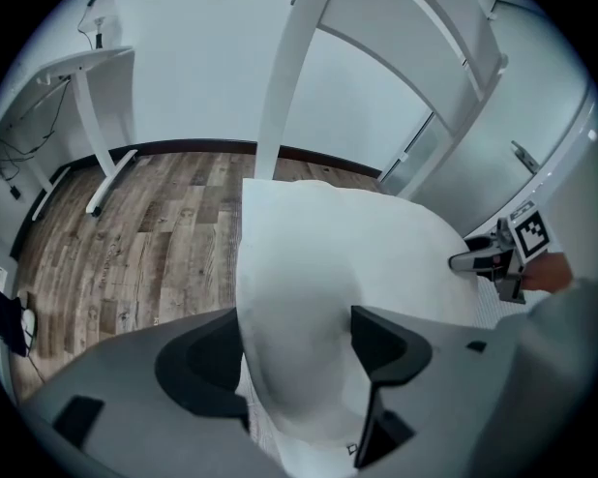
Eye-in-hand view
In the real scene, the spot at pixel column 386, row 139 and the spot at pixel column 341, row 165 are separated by 50.0 cm, point to point.
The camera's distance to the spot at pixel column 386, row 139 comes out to 105.8 cm.
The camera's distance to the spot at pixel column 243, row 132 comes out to 88.1 cm.
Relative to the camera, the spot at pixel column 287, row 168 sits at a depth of 103.4 cm.
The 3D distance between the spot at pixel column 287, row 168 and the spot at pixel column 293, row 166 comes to 6.5 cm.
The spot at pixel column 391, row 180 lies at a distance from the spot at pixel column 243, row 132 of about 147.7 cm.
